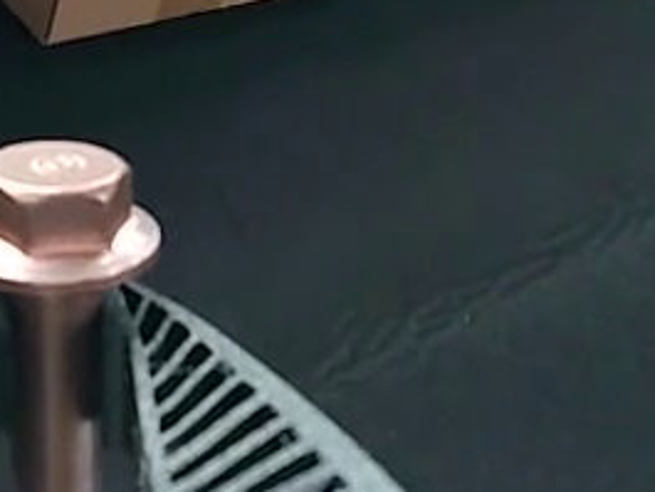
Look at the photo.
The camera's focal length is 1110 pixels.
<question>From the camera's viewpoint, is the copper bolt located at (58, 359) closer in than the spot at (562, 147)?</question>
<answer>yes</answer>
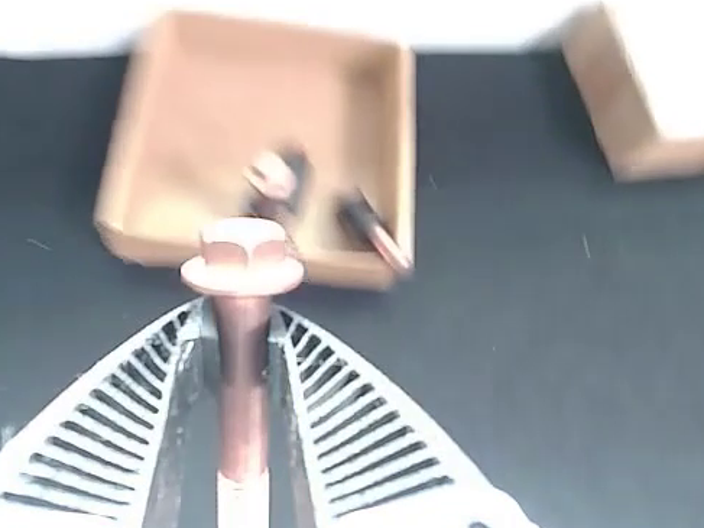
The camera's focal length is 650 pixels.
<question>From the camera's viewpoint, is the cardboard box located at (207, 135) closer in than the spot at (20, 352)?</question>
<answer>no</answer>
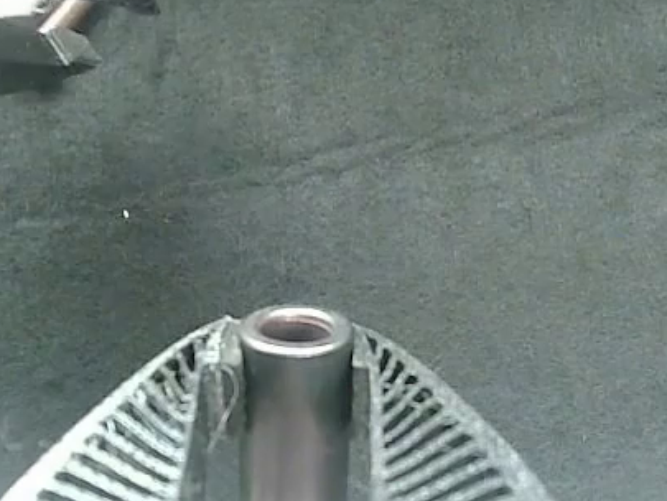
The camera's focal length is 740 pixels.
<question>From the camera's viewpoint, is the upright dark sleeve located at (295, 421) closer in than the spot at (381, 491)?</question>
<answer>no</answer>
